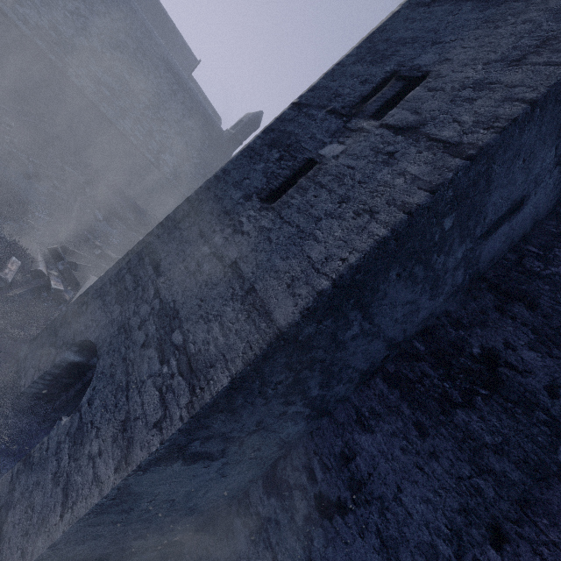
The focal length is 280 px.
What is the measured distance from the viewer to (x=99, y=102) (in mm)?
16203

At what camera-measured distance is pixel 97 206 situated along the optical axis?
1274 cm

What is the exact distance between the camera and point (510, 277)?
13.4 ft

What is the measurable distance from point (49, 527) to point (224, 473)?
173cm

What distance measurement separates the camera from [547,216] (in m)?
4.23

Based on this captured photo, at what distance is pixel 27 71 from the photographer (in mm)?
14219

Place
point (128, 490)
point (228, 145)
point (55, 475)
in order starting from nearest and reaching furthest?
point (128, 490)
point (55, 475)
point (228, 145)

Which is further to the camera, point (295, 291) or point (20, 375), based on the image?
point (20, 375)

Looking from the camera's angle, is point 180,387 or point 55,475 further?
point 55,475

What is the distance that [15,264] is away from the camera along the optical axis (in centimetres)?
589

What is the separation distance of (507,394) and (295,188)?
3.64 m

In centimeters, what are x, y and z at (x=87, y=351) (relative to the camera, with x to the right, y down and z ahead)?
(-299, 110, 433)

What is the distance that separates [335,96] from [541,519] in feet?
18.2

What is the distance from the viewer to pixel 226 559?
396 centimetres

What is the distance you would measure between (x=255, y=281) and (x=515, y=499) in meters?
3.60

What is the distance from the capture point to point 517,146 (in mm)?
2734

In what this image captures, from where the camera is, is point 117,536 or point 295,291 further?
point 117,536

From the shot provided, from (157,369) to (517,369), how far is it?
4.32 m

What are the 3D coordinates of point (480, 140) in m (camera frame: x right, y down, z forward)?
(1.82, -1.27, 2.54)

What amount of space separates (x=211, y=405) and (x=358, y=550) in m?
2.72

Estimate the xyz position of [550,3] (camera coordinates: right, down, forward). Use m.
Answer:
(2.90, -2.98, 3.02)

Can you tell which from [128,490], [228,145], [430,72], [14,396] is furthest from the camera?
[228,145]

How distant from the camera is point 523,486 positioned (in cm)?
299
